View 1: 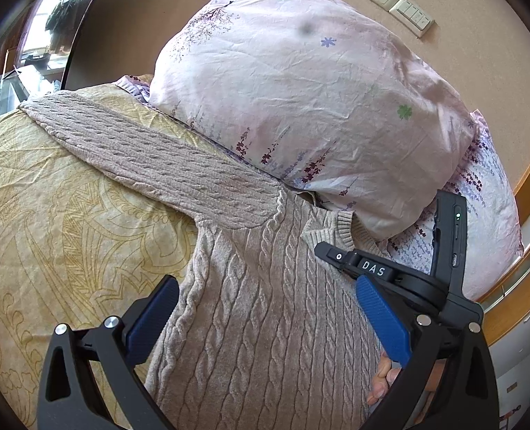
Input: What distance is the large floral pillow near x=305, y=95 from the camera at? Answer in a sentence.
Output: The camera is separated from the large floral pillow near x=305, y=95 by 22.3 centimeters.
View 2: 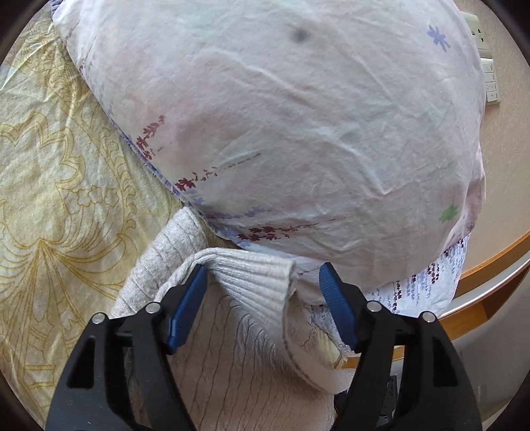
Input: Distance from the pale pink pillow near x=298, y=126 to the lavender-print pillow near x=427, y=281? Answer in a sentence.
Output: The actual distance between the lavender-print pillow near x=427, y=281 and the pale pink pillow near x=298, y=126 is close to 40.7 centimeters.
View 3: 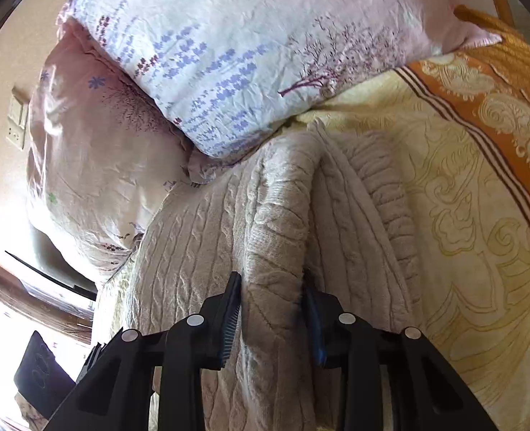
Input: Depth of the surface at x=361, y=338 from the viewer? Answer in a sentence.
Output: The surface at x=361, y=338 sits 6.5 centimeters from the camera.
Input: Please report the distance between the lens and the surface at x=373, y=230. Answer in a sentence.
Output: From where the picture was taken, the surface at x=373, y=230 is about 11.3 centimeters away.
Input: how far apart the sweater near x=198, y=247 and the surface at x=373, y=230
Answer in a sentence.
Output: In the real scene, the sweater near x=198, y=247 and the surface at x=373, y=230 are separated by 12.4 centimeters, point to point.
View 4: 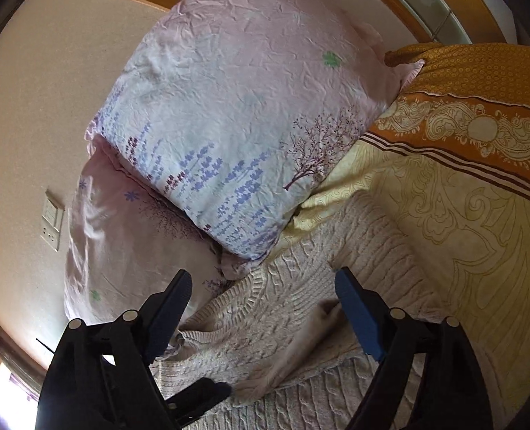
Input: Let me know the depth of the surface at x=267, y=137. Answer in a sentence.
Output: The depth at the surface at x=267, y=137 is 23.7 centimeters.
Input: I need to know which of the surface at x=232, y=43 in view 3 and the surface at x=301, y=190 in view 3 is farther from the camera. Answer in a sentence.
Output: Of the surface at x=232, y=43 in view 3 and the surface at x=301, y=190 in view 3, the one sitting further away is the surface at x=232, y=43 in view 3.
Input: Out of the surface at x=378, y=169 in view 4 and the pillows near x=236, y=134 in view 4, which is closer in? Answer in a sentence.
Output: The surface at x=378, y=169 in view 4 and the pillows near x=236, y=134 in view 4 differ in depth, and the closer of them is the surface at x=378, y=169 in view 4.
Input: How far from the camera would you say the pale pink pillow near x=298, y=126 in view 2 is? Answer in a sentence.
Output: In camera coordinates, the pale pink pillow near x=298, y=126 in view 2 has a depth of 8.3 centimeters.
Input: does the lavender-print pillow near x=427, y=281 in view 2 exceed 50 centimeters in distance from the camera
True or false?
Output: False
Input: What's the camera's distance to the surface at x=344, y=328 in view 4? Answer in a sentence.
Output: The picture puts the surface at x=344, y=328 in view 4 at a depth of 13.3 centimeters.
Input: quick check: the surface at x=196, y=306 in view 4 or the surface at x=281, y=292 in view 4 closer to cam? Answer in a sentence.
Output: From the camera's viewpoint, the closer of the surface at x=196, y=306 in view 4 and the surface at x=281, y=292 in view 4 is the surface at x=281, y=292 in view 4.
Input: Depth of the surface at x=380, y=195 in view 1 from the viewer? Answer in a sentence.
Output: In camera coordinates, the surface at x=380, y=195 in view 1 has a depth of 28.6 centimeters.
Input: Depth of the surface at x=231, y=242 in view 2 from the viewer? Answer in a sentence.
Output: The camera is separated from the surface at x=231, y=242 in view 2 by 18.9 centimeters.
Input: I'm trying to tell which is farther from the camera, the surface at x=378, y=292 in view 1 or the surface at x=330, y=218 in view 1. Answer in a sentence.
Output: Of the pair the surface at x=378, y=292 in view 1 and the surface at x=330, y=218 in view 1, the one farther out is the surface at x=330, y=218 in view 1.
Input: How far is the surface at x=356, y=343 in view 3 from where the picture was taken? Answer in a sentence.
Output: The surface at x=356, y=343 in view 3 lies at roughly 6.3 centimeters from the camera.
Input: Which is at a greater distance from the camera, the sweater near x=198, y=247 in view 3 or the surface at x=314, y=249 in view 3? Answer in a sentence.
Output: As for the sweater near x=198, y=247 in view 3 and the surface at x=314, y=249 in view 3, the farther away is the sweater near x=198, y=247 in view 3.
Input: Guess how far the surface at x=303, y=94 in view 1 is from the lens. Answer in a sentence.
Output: Along the camera's viewing axis, the surface at x=303, y=94 in view 1 is 22.3 centimeters out.
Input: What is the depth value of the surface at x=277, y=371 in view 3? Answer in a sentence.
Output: The depth of the surface at x=277, y=371 in view 3 is 8.3 centimeters.
